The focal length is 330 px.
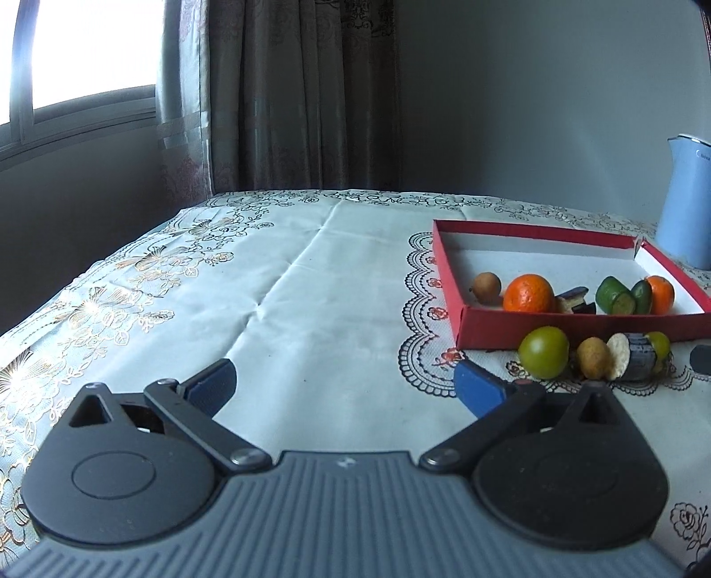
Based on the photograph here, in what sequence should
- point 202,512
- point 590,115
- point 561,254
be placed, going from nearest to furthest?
1. point 202,512
2. point 561,254
3. point 590,115

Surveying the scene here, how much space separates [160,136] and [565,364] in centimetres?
85.4

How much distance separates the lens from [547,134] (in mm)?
904

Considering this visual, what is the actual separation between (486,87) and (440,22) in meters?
0.329

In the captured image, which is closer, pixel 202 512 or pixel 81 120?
pixel 202 512

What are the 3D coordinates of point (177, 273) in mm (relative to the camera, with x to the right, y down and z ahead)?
(-184, -9, 330)

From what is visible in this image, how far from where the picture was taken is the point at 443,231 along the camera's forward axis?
36.2cm

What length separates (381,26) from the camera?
1.022 m

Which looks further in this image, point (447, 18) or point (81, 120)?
point (447, 18)

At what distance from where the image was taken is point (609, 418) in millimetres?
65

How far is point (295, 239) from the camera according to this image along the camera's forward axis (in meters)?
0.407

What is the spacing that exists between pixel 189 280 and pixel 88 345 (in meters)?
0.128

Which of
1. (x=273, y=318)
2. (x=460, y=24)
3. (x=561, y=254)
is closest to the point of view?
(x=273, y=318)

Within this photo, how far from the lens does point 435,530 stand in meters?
0.041

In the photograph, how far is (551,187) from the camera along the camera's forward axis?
970mm

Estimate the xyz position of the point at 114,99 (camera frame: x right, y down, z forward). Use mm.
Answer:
(-551, -434, 554)

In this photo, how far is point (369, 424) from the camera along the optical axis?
16.6 cm

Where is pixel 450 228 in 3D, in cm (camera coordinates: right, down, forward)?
(11.8, -6.0, 36.0)

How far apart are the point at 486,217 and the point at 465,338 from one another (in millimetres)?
330

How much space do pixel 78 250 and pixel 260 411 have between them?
2.317 feet

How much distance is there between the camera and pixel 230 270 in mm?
330

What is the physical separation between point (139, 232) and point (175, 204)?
0.118 meters

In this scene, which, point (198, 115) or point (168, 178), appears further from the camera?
point (168, 178)
